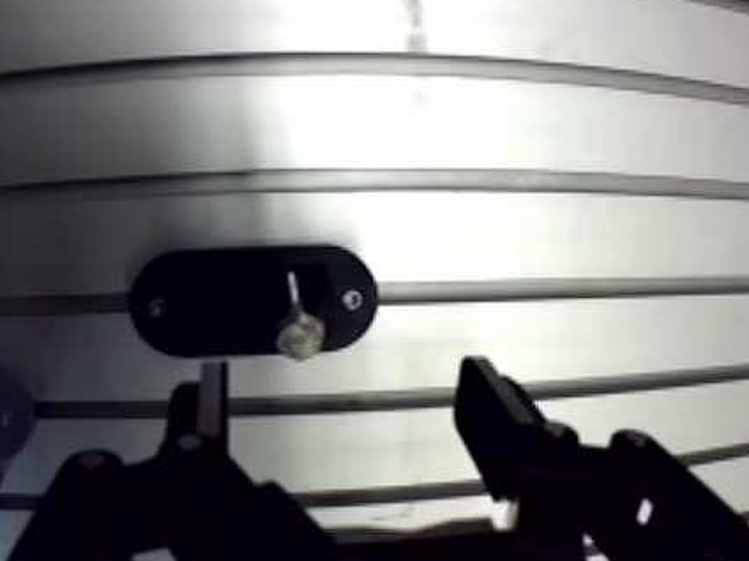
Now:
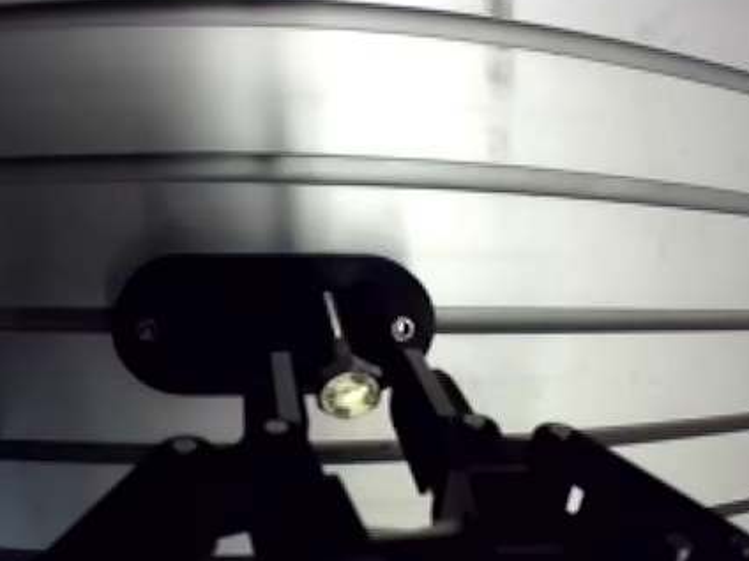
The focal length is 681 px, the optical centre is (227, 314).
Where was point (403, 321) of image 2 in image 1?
[352, 293]
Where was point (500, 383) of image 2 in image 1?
[443, 345]
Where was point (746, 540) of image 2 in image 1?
on the gripper
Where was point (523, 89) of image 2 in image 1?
[442, 106]
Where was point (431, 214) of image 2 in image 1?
[372, 210]
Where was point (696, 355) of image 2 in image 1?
[624, 318]
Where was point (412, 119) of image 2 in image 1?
[351, 137]
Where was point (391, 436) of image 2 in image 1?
[355, 391]
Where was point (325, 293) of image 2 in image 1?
[289, 274]
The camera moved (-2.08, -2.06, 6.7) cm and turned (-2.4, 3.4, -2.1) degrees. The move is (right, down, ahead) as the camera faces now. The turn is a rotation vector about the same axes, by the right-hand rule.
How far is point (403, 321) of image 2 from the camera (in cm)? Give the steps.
In image 1: (352, 293)
Lens distortion: small
Without the rotation = (352, 293) rotated by (2.4, -3.4, 2.1) degrees = (312, 269)
Disparity in x = 312 - 403 = -91 px
Pixels from centre = 312 - 227 = 85 px
Depth = (focal length * move right - pixels from centre * move ahead) / disparity = (681 * (-2.08) - 85 * 6.7) / (-91) = (-1416.48 - 569.5) / (-91) = -1985.98 / (-91) = 21.8 cm
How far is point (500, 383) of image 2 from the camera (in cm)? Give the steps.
In image 1: (443, 345)
Lens distortion: too large to triangulate
Depth by eye: about 23.3 cm
